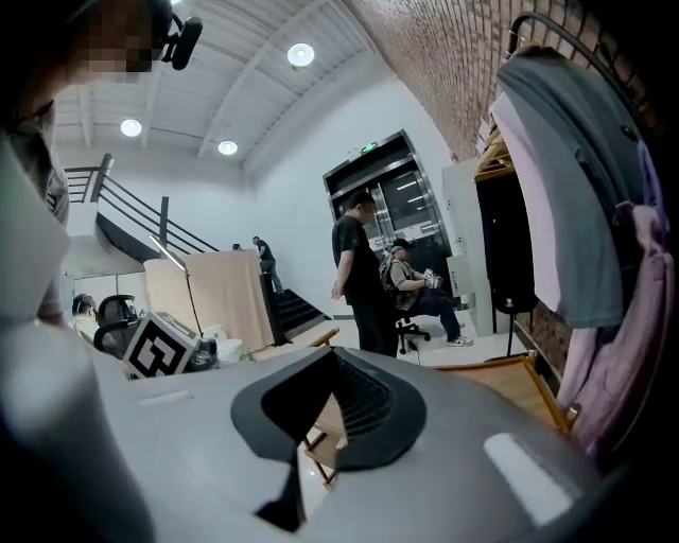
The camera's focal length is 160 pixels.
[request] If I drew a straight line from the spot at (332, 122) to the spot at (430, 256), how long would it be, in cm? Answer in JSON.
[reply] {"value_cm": 357.1}
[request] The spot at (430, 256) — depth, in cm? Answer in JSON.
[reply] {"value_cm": 247.7}
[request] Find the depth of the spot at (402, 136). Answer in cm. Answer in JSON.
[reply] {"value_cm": 225.8}
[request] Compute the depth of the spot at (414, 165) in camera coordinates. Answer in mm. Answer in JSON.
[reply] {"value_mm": 2386}
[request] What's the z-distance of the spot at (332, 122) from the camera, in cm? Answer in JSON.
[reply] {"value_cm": 291.0}
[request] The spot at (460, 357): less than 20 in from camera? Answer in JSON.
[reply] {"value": false}
